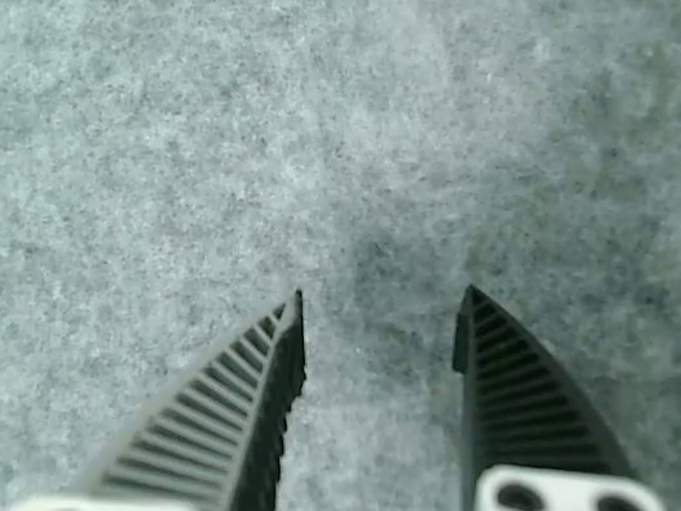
the surface at x=240, y=478 range from camera - 8.1 centimetres.
Euclidean distance the surface at x=143, y=63 to the surface at x=500, y=452 - 12.0 centimetres.
closest to lens, the surface at x=500, y=452 or the surface at x=143, y=63 - The surface at x=500, y=452.
